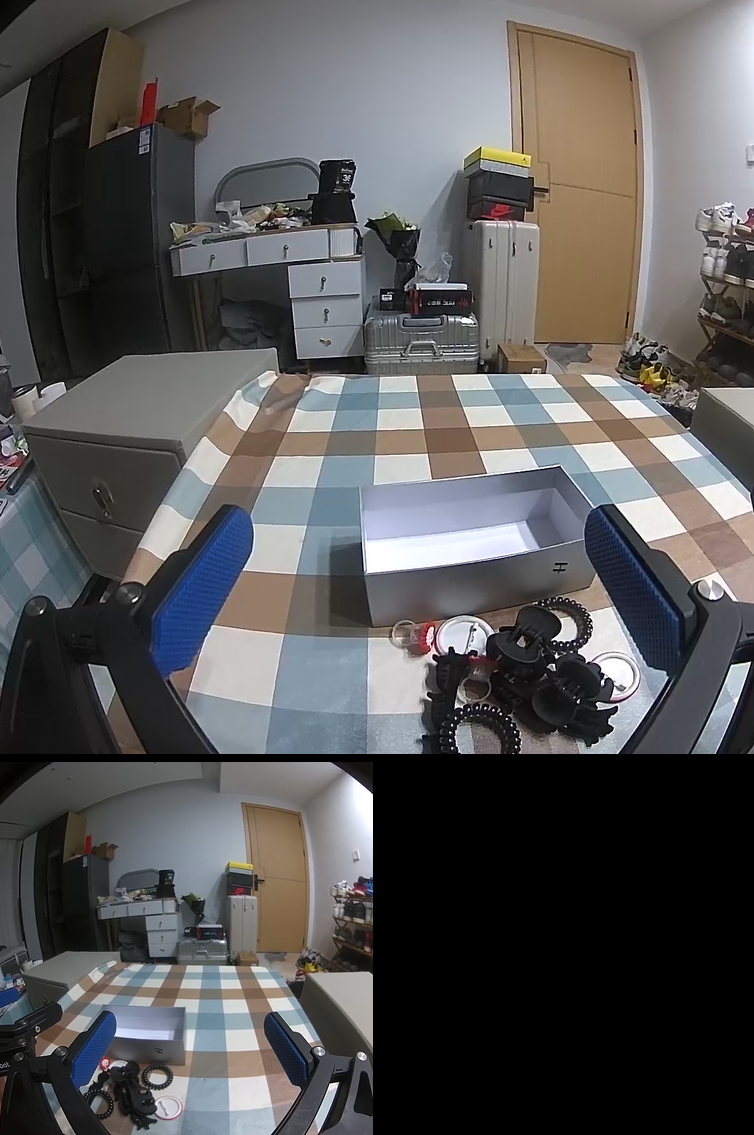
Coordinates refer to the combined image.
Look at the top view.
Operator: What depth would a depth sensor at the camera report for point column 309, row 461? Report lengths in feet.
Robot: ~1.5 ft.
Operator: Does the camera see point column 698, row 510 at a greater distance than the checked tablecloth near column 418, row 422? True or false?
Robot: False.
Operator: Please report the distance between the lens and point column 618, row 275. Report lengths in feet.
Robot: ~6.9 ft.
Operator: Estimate depth: point column 187, row 243. Report lengths in feet.
Robot: ~5.6 ft.
Operator: Calculate the distance from point column 309, row 461 to point column 443, row 194. Report lengths in feet.
Robot: ~6.4 ft.
Operator: I'd like the distance from the camera to point column 396, row 135. Report lengths in feet.
Robot: ~6.2 ft.
Operator: What depth does the camera see point column 443, row 194 at? Report lengths in feet.
Robot: ~6.6 ft.
Operator: Find the distance between point column 567, row 162 and the camera. Report lengths in feet.
Robot: ~6.2 ft.
